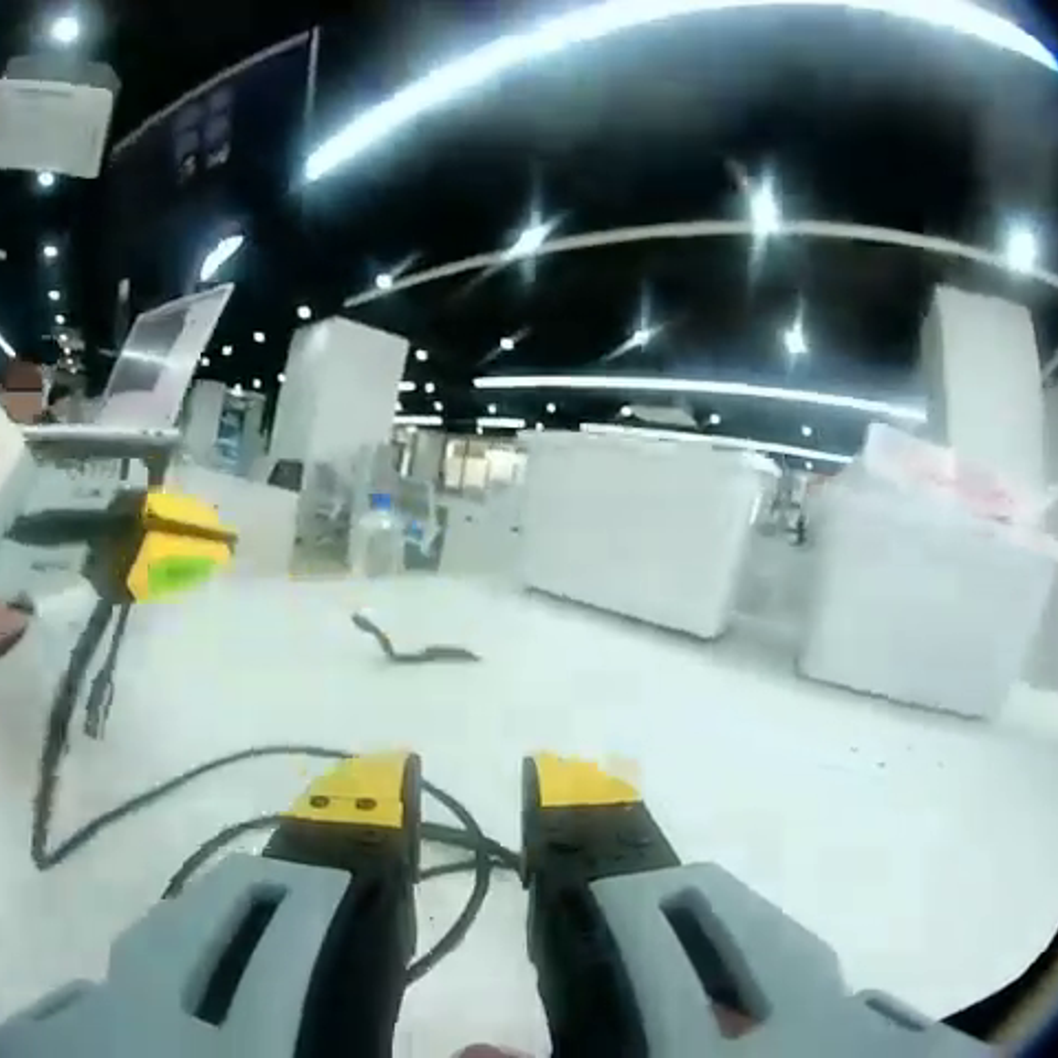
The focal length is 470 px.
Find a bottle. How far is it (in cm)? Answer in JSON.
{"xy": [380, 541], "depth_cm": 51.8}
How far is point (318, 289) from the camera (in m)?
4.22
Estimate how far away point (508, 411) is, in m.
5.32
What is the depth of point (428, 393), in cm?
538.4
